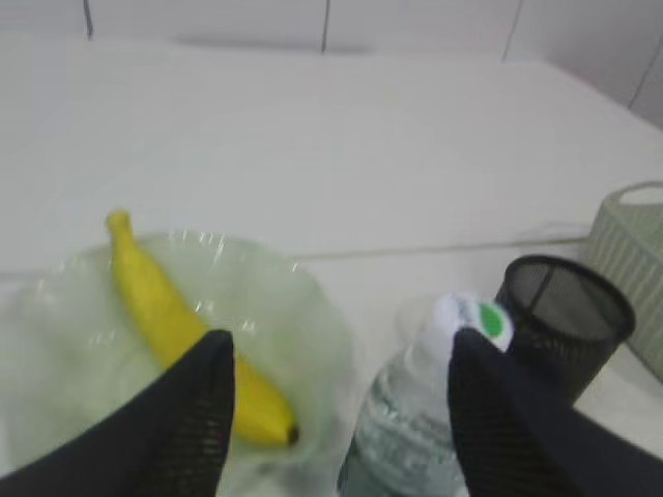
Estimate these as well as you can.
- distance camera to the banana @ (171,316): 36 centimetres
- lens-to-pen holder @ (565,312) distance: 37 centimetres
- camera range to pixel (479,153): 74 centimetres
